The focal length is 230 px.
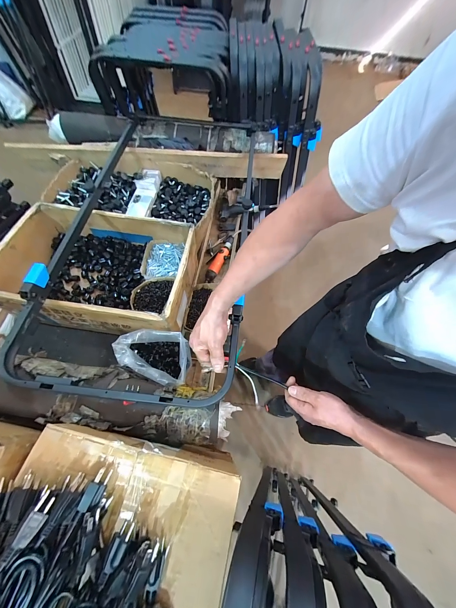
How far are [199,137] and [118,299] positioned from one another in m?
0.757

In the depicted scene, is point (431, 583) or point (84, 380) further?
point (431, 583)

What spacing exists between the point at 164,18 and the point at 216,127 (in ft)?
2.480

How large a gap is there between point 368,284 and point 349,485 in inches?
50.21

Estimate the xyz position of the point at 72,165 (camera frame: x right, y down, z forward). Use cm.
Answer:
(-64.3, -57.3, 96.8)

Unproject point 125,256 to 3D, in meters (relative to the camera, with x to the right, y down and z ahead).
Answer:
(-0.369, -0.170, 0.839)

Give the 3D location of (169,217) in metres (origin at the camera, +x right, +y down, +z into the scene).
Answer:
(-0.231, -0.344, 0.927)

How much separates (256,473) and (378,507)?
59.8 cm

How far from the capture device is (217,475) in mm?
373

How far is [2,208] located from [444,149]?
1.766 m

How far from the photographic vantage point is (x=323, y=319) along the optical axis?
569 millimetres

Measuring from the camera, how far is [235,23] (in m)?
1.121

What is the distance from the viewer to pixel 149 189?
982 millimetres

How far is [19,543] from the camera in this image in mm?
289

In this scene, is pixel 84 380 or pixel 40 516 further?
pixel 84 380

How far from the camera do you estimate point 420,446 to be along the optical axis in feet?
1.274

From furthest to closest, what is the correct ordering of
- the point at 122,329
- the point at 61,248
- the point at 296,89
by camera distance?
the point at 296,89 > the point at 61,248 > the point at 122,329

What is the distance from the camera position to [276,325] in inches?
71.09

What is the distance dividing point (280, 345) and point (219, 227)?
23.24 inches

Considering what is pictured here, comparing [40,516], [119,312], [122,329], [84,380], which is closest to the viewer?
[40,516]

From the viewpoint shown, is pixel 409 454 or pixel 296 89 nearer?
pixel 409 454

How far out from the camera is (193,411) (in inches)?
18.86

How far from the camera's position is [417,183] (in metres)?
0.230
